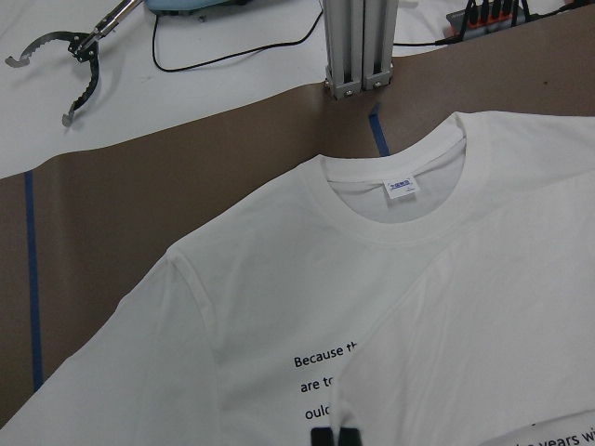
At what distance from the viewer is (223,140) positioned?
0.48 meters

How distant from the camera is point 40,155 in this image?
0.64 metres

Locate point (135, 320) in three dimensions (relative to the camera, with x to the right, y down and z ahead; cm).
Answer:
(-16.4, 9.9, 43.2)

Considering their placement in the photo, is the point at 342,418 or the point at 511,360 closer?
the point at 342,418

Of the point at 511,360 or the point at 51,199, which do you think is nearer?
the point at 511,360

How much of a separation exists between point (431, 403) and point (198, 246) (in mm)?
264

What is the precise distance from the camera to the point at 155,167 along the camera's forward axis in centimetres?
48.5

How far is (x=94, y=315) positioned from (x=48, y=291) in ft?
0.20

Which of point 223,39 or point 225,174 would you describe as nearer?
point 225,174

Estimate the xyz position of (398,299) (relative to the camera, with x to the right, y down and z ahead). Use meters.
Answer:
(0.091, 0.072, 0.394)

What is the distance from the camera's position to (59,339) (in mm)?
437

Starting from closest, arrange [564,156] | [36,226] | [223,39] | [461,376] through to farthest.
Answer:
1. [461,376]
2. [564,156]
3. [36,226]
4. [223,39]

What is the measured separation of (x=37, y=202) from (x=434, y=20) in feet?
1.88

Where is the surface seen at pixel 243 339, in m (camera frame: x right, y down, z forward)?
(-0.053, 0.113, 0.411)

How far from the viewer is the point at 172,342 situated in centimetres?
41.9

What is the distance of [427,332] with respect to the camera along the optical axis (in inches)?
14.72

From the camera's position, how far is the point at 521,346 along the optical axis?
14.96 inches

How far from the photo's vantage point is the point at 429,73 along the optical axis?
1.565ft

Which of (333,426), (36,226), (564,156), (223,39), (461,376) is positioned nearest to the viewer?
(333,426)

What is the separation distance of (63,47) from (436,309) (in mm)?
696

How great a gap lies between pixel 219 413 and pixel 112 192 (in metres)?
0.26

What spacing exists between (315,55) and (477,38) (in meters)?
0.23

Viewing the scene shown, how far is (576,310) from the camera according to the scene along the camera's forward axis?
0.38 metres
